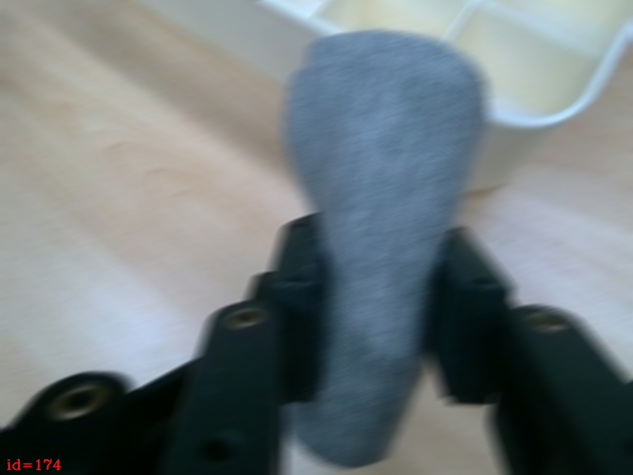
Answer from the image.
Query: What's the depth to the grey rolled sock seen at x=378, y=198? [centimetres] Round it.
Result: 8 centimetres
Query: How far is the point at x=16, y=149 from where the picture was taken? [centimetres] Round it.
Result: 25 centimetres
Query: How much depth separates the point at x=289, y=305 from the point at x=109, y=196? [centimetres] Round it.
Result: 16 centimetres
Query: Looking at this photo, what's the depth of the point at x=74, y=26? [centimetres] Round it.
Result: 27 centimetres
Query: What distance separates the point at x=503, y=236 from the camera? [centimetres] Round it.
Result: 20 centimetres
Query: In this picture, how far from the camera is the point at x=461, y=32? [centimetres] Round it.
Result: 23 centimetres
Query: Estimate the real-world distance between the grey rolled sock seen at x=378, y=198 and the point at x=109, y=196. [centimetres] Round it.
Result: 20 centimetres
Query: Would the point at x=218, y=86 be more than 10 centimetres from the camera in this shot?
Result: yep
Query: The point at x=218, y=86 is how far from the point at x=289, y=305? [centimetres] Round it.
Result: 20 centimetres
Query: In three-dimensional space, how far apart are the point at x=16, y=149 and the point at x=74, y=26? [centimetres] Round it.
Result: 9 centimetres
